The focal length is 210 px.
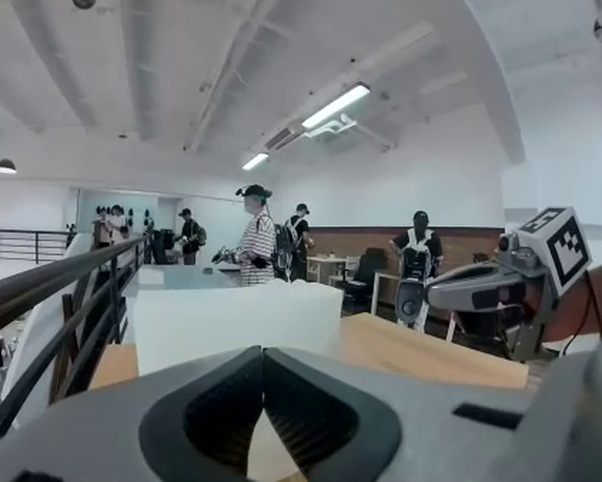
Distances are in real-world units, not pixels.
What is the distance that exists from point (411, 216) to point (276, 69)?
3.038 m

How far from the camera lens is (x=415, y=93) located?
2.608m

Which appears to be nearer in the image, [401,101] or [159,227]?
[401,101]

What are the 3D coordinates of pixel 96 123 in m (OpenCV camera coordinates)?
(-4.843, -2.998, 3.381)

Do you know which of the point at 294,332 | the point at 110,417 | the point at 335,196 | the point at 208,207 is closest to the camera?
the point at 110,417

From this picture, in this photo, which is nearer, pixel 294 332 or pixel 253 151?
pixel 294 332

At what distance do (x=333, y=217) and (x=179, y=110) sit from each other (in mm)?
4030

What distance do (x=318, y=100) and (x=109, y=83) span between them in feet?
12.212

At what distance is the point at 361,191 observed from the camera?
4.234m

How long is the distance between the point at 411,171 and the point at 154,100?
4.845 meters

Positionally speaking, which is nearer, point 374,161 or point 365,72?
point 365,72

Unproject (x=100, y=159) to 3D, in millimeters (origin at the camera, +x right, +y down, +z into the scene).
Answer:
(-5103, -2229, 3891)

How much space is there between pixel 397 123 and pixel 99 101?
5766 mm

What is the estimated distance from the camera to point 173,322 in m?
0.160

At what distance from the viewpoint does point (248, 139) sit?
4.775 metres

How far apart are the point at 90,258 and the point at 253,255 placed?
3.744 feet

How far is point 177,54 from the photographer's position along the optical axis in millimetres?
2138

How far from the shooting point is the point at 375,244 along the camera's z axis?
400.1cm

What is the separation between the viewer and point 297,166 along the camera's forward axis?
589.6cm

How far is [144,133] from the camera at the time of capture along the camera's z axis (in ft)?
13.900

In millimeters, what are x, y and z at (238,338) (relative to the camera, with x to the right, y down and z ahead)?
(-62, 102, 204)

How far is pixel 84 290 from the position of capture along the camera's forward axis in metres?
3.065

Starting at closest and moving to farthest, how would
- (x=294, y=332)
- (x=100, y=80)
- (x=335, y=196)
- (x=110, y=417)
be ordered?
(x=110, y=417) < (x=294, y=332) < (x=100, y=80) < (x=335, y=196)
